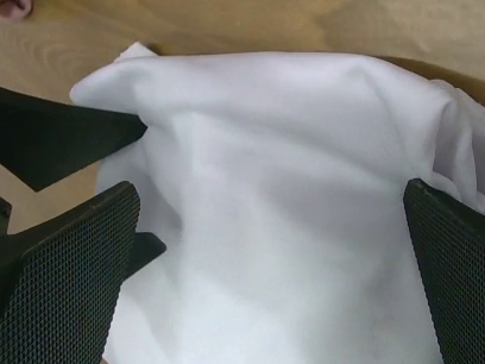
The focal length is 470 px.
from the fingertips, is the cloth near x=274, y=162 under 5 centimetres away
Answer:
yes
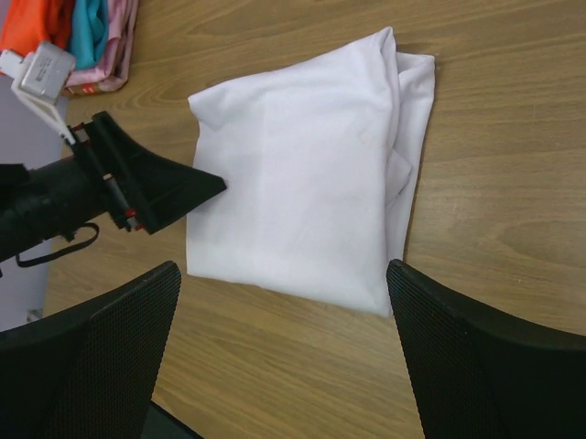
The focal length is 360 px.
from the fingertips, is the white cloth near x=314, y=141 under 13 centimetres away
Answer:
no
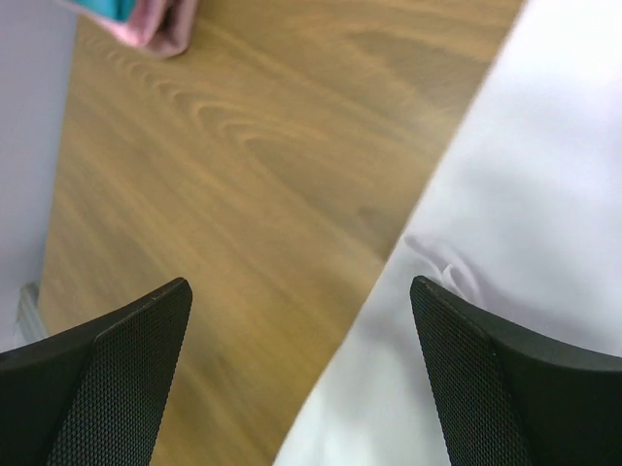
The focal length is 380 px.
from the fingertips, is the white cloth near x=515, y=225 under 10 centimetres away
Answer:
yes
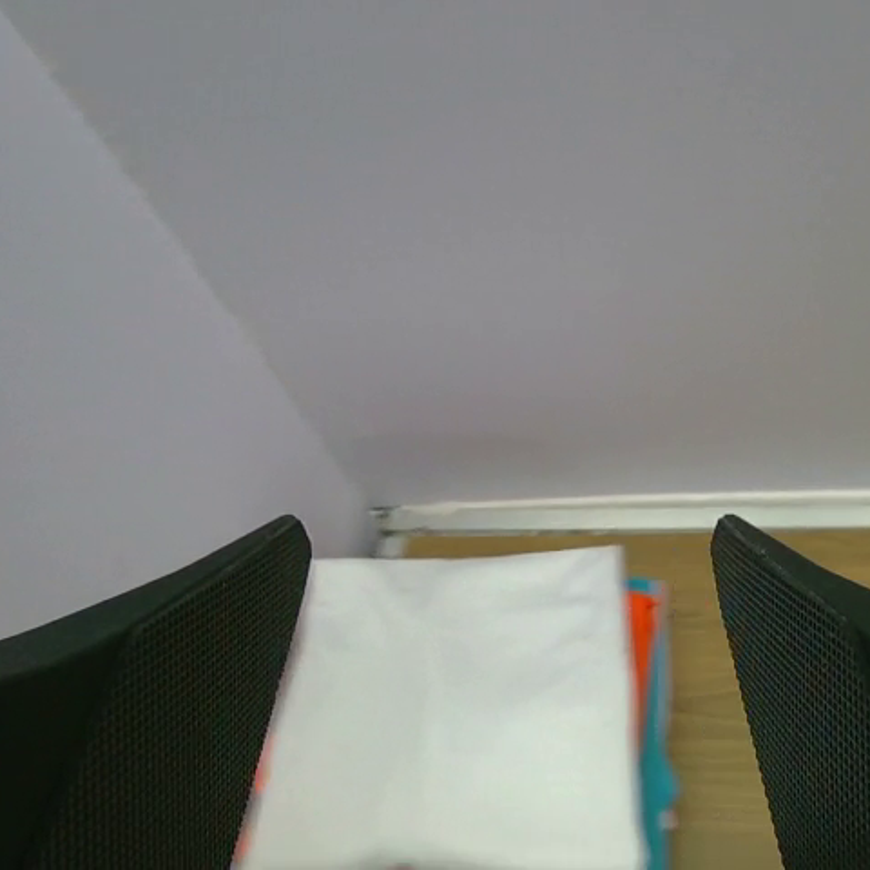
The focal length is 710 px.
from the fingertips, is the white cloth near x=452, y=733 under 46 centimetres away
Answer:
yes
